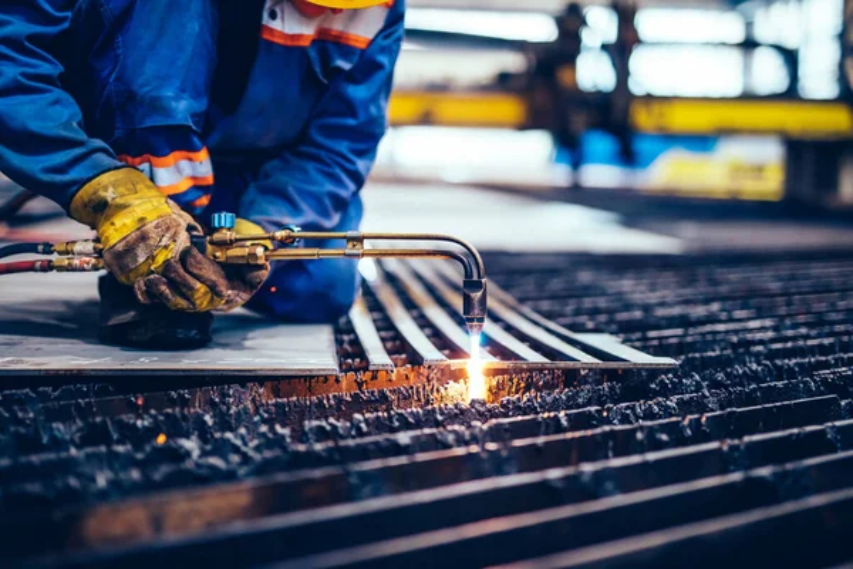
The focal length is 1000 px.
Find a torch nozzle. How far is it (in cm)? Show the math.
Location: (474, 305)
Endpoints: (474, 279), (474, 334)
Span in the image = 334 - 279 = 55 px
True span ≈ 6.2 cm
Distance from the camera = focal length * true span / span in the image = 1000 * 6.2 / 55 = 112.7 cm
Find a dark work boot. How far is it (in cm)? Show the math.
Location: (147, 322)
Endpoints: (101, 307), (209, 340)
Span in the image = sqrt((209 - 101)^2 + (340 - 307)^2) = 113 px
True span ≈ 13.2 cm
Distance from the camera = focal length * true span / span in the image = 1000 * 13.2 / 113 = 116.8 cm
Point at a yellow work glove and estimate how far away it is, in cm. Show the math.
Location: (151, 242)
Endpoints: (90, 182), (215, 307)
Span in the image = sqrt((215 - 90)^2 + (307 - 182)^2) = 177 px
True span ≈ 19.5 cm
Distance from the camera = focal length * true span / span in the image = 1000 * 19.5 / 177 = 110.2 cm
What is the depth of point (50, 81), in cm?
111.6
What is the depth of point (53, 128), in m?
1.086
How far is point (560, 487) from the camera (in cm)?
88.3
